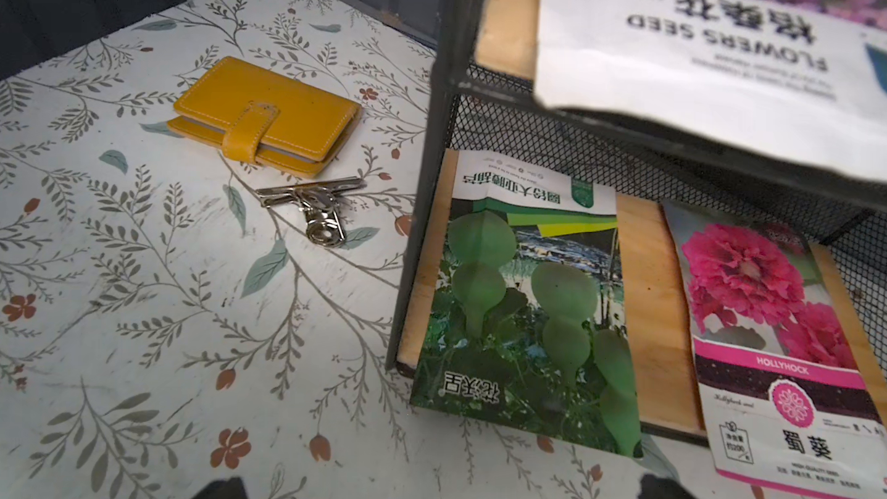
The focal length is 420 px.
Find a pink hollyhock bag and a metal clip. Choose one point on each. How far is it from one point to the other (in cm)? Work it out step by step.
Pink hollyhock bag: at (774, 357), depth ≈ 24.6 cm
Metal clip: at (313, 202), depth ≈ 26.4 cm
Offset in the image plane ≈ 29.2 cm
Depth offset = 26.4 − 24.6 = 1.8 cm
Straight-line distance = √(offset in the image plane² + depth offset²) = √(29.2² + 1.8²) = 29.3 cm
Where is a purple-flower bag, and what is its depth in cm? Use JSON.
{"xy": [742, 42], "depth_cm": 8.8}
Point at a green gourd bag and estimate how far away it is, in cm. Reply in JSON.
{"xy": [530, 317], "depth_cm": 23.6}
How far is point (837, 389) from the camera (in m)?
0.240
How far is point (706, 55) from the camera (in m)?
0.084
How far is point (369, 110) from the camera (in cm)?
32.8
